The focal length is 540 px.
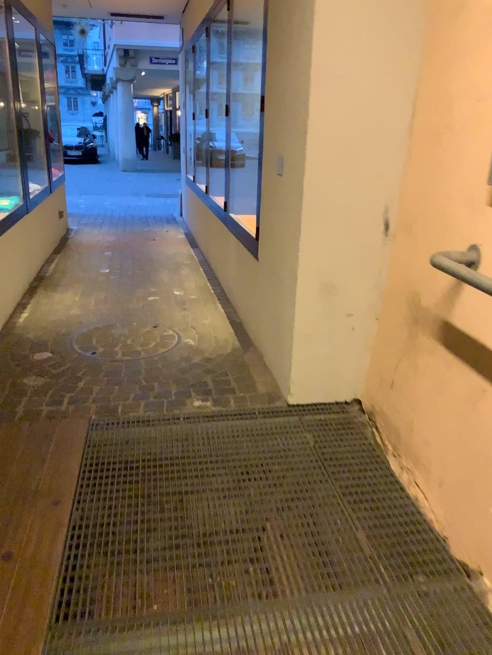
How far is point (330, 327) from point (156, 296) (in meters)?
1.95

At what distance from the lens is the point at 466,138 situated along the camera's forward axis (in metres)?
1.81

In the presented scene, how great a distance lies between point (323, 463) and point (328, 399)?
0.52m

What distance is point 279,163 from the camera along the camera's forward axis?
8.30ft

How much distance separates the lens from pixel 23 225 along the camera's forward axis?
4.11 m

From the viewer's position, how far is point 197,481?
2.02 m

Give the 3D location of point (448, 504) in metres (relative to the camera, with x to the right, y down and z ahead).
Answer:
(0.69, 0.63, 1.85)

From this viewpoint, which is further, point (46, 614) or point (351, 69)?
point (351, 69)

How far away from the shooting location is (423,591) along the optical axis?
1.57 m

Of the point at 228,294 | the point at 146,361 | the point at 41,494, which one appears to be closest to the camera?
the point at 41,494

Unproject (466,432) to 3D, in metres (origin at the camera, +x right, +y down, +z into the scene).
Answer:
(0.72, 0.36, 1.76)

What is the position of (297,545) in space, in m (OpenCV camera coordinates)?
(0.17, 0.72, 1.73)

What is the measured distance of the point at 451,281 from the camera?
6.31ft

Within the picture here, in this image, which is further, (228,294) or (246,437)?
(228,294)

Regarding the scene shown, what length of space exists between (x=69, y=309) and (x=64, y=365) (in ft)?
3.22

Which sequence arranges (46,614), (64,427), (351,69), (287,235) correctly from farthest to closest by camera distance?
(287,235) → (64,427) → (351,69) → (46,614)

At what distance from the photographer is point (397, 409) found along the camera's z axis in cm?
226

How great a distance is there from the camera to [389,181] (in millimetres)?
2322

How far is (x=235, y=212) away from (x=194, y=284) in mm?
679

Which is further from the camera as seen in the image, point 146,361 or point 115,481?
point 146,361

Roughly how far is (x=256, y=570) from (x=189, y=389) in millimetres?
1213

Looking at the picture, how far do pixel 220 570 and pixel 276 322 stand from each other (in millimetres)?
1305

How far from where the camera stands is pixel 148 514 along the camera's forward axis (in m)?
1.83
